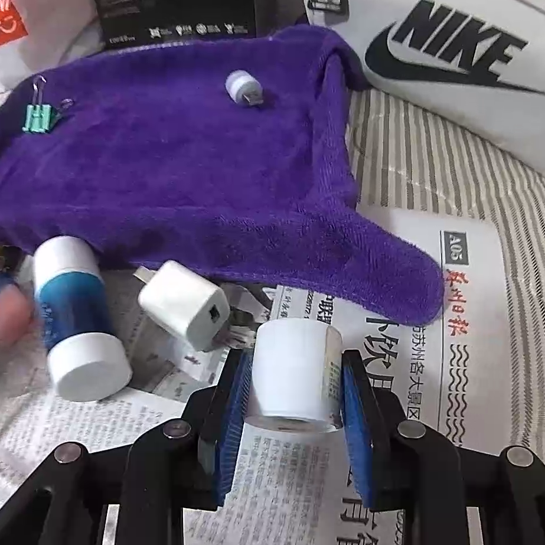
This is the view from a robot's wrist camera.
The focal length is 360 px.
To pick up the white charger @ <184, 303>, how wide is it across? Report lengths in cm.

Roughly 2.7 centimetres

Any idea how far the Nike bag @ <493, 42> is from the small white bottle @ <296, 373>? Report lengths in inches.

Roughly 9.3 inches

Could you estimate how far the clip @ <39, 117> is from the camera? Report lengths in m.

Roughly 0.254 metres

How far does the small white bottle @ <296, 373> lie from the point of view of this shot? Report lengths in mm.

Roughly 96 millimetres

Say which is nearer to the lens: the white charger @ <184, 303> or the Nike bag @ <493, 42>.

The white charger

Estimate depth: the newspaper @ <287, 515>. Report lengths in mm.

Roughly 116 millimetres

